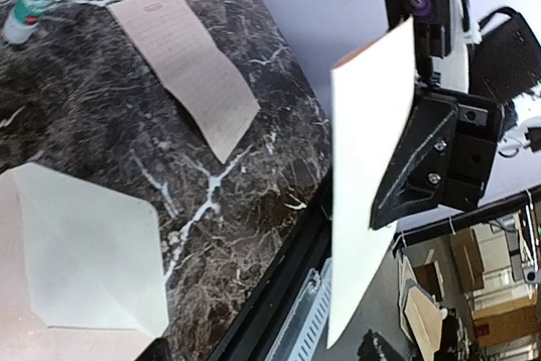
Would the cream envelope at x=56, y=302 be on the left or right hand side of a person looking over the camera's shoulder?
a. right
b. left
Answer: b
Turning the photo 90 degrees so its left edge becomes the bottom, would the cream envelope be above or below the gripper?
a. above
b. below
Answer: b
